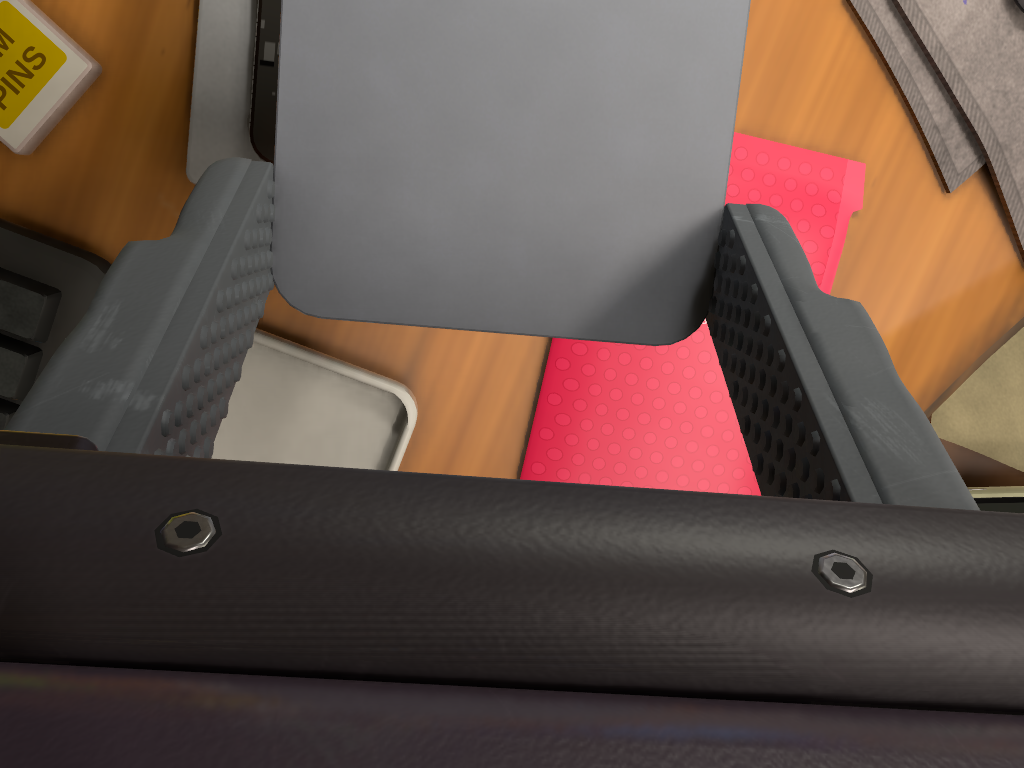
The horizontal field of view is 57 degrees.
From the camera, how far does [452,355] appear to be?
306mm

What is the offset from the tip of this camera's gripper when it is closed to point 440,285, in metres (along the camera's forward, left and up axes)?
(-0.004, 0.009, -0.009)

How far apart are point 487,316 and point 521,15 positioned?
0.048 metres

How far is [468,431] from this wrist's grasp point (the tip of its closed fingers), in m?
0.155

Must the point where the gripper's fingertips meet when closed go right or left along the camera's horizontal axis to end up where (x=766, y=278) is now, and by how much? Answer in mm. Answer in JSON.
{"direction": "right", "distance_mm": 40}

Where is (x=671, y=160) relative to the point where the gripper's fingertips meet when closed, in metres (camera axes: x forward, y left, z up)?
(-0.006, -0.029, 0.011)

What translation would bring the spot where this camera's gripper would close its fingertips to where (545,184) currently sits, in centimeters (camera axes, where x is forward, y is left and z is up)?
(-0.6, -0.8, 0.7)

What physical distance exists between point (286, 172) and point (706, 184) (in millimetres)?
69

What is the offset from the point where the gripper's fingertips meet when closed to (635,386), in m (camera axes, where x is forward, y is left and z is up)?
(0.142, -0.042, -0.026)

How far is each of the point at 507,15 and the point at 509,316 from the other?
0.158 feet

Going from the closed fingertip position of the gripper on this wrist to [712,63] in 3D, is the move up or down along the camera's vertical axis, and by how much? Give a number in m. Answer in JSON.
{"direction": "up", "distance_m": 0.027}

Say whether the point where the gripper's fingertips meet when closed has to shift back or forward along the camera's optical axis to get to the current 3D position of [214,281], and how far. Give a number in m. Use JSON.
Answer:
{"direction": "back", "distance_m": 0.039}

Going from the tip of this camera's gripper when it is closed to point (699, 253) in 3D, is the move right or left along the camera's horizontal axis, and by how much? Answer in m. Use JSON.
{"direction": "right", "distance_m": 0.034}

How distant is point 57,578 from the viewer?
66mm

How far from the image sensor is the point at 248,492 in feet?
0.246

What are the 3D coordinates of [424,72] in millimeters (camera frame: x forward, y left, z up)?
(151, 14, 50)

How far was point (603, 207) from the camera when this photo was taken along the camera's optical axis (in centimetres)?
15.7

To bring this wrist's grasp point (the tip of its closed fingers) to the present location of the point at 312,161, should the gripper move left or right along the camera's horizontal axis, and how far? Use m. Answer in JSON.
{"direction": "left", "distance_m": 0.030}

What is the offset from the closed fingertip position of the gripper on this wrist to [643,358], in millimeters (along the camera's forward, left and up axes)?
(141, -45, -17)

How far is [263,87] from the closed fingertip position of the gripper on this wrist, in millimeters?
144
